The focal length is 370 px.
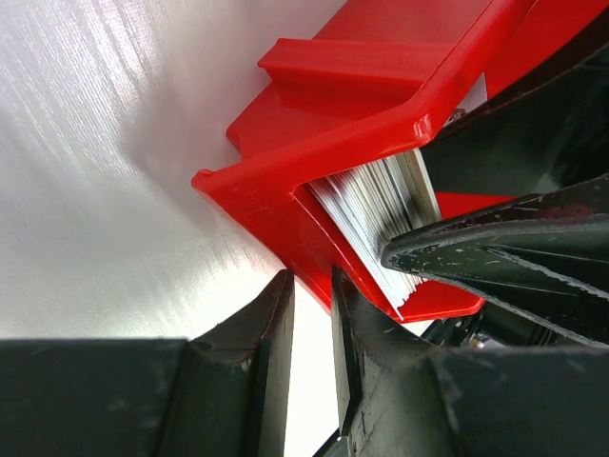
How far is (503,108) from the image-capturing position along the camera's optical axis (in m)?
0.126

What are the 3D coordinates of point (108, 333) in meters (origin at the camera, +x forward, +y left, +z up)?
(0.133, 0.072, -0.038)

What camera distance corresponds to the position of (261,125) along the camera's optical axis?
12.7 centimetres

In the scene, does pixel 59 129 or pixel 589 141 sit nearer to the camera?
pixel 59 129

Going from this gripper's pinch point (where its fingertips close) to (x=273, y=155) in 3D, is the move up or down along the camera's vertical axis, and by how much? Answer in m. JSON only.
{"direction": "up", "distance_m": 0.039}

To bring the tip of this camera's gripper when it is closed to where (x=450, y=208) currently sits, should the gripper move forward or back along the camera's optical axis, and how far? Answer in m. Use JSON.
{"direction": "forward", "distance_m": 0.025}

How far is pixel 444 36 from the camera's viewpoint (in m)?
0.102

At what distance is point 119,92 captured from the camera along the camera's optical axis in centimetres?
10.8

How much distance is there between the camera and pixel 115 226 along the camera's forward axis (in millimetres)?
121

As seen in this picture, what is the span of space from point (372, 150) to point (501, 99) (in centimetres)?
6.9

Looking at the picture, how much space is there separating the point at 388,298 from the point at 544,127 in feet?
0.283

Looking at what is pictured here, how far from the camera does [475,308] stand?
0.551ft

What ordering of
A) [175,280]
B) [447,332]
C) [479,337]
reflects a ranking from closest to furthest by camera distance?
[175,280]
[447,332]
[479,337]

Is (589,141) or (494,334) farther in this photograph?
(494,334)

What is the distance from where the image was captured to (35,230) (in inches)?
4.17

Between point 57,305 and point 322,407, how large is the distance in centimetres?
20.5

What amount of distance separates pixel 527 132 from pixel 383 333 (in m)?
0.097

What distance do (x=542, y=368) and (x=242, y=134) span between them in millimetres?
115

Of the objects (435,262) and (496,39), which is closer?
(496,39)

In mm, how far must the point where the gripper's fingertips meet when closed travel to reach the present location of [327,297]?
12

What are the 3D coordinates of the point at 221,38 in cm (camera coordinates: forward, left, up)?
(12.3, 2.9, 6.4)

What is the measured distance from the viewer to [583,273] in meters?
0.107

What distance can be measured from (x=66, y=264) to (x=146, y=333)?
4.3 cm

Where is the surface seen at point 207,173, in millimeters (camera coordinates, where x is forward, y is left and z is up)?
(109, 30, 16)

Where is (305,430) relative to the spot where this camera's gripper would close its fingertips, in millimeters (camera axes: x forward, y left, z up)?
(115, 3, -125)

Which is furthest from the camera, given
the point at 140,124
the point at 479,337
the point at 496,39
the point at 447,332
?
the point at 479,337

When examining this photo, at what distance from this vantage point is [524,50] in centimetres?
19.3
